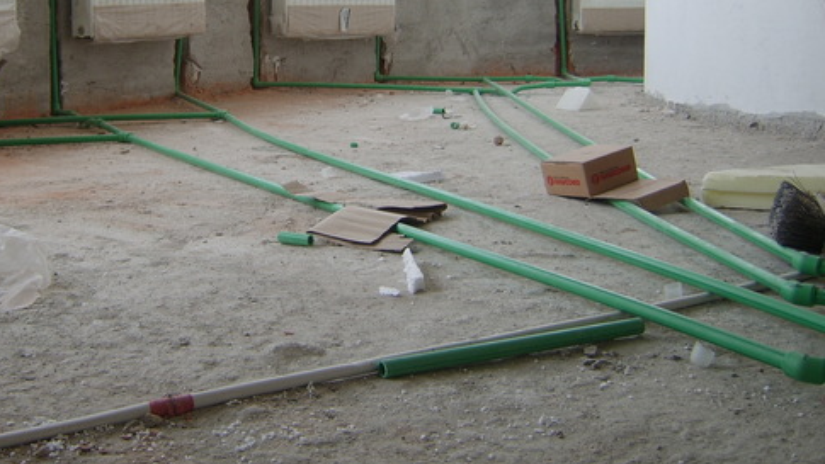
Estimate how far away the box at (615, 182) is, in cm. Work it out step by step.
Opposite edges: (540, 164), (688, 186)
Actual size ~ 29.0 cm
Size in pixels = sqrt((688 - 540)**2 + (186 - 164)**2) = 150 px
Focal length ~ 1000 px
Distance = focal length * actual size / size in pixels = 1000 * 29.0 / 150 = 193.3 cm
